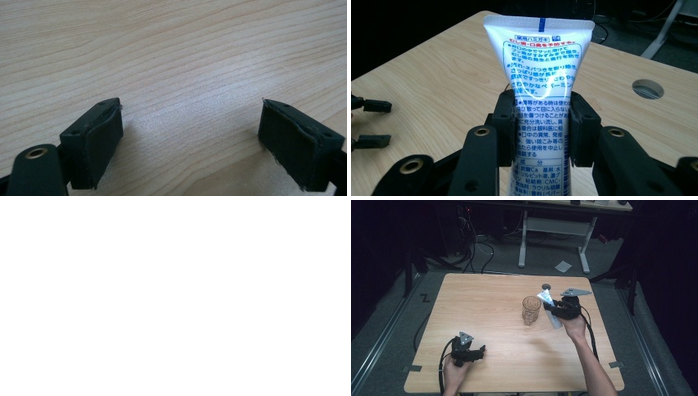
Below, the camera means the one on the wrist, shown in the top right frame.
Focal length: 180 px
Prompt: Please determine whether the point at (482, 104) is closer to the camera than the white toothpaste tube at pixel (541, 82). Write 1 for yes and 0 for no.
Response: 0

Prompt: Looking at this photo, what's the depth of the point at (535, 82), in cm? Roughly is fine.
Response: 9cm

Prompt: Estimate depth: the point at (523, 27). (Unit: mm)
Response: 101mm

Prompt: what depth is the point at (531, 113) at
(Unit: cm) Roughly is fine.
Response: 9cm

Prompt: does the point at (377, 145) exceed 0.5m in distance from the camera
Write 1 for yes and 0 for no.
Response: 0

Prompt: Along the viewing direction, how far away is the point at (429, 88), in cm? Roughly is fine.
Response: 38cm

